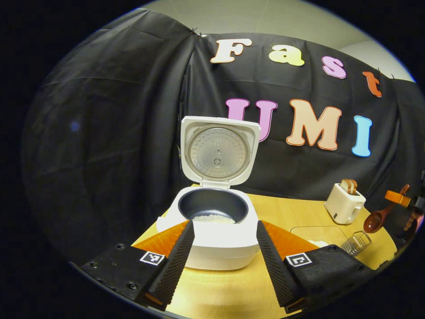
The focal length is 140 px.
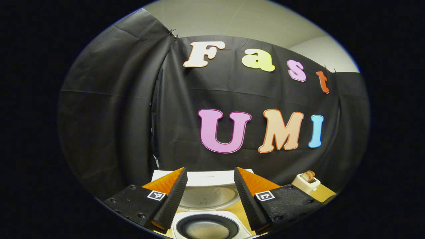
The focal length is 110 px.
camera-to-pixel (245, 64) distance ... 21 inches.
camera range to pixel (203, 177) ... 7 inches.
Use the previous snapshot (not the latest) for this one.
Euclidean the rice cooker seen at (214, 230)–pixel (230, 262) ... 4 inches.
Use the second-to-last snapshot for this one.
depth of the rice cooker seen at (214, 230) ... 8 inches.
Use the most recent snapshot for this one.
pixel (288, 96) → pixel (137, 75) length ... 34 inches.
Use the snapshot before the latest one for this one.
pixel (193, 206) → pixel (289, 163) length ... 23 inches.
